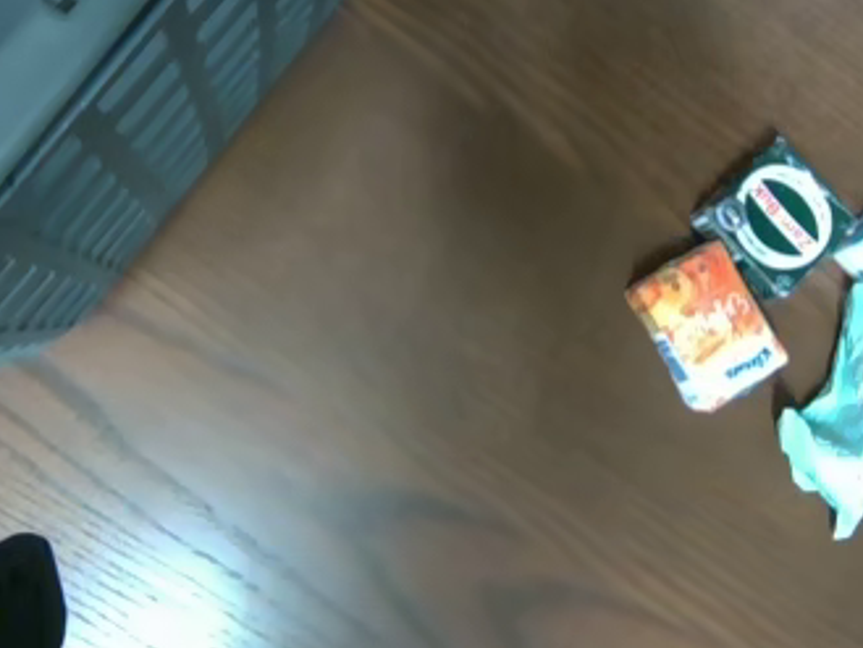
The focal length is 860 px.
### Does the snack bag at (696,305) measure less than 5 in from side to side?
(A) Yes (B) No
A

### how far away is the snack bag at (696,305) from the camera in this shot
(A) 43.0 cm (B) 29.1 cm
A

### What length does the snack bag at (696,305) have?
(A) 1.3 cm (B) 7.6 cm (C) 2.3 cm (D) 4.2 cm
B

